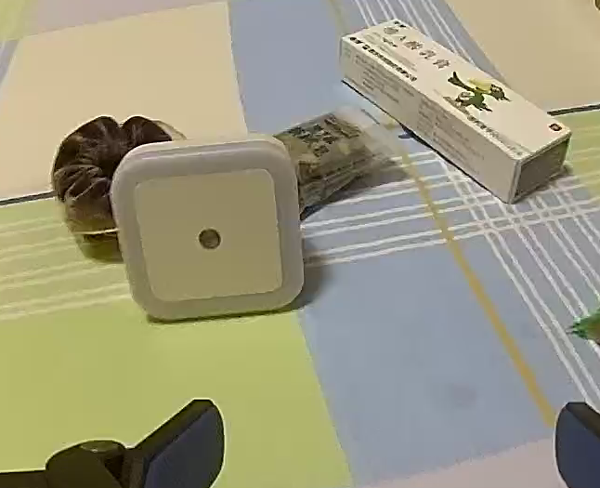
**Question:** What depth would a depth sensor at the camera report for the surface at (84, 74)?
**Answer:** 15.4 inches

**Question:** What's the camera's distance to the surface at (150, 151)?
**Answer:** 9.1 inches

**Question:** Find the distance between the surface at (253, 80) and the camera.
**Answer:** 14.8 inches

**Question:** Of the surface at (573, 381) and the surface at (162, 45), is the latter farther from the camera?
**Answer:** yes

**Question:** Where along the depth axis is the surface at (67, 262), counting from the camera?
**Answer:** 11.1 inches

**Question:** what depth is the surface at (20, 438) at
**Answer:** 8.8 inches

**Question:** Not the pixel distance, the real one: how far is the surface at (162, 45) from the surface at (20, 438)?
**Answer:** 10.5 inches

